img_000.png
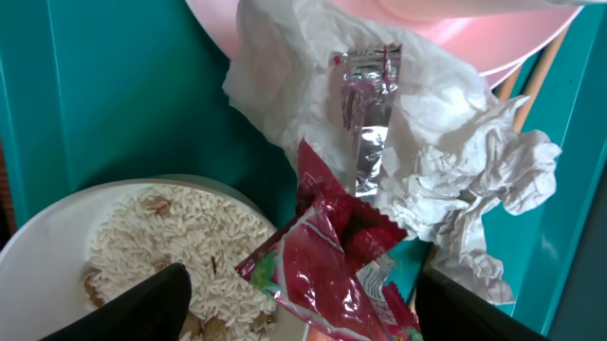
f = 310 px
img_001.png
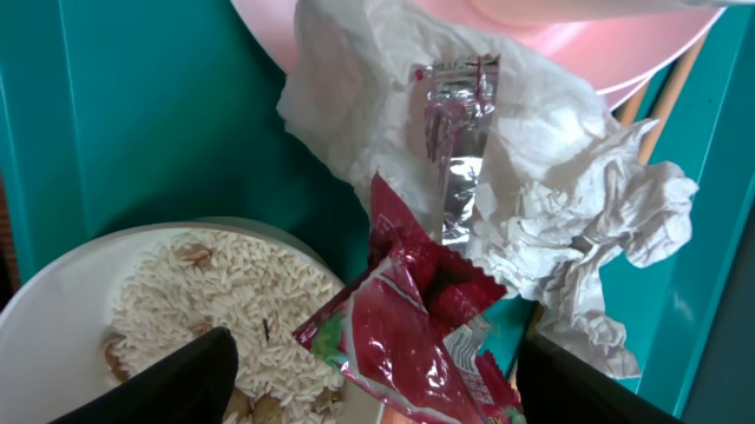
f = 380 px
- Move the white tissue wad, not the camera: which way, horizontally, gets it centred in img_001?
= left
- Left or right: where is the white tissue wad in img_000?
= right
